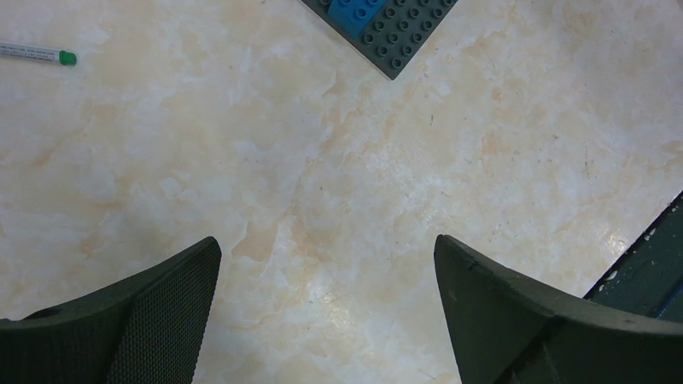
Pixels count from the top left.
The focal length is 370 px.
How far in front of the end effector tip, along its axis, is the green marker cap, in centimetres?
around 17.2 centimetres

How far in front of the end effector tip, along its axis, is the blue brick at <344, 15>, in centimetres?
around 22.5 centimetres

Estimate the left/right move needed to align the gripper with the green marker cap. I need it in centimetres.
19.2 centimetres left

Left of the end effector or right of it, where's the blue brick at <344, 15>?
right

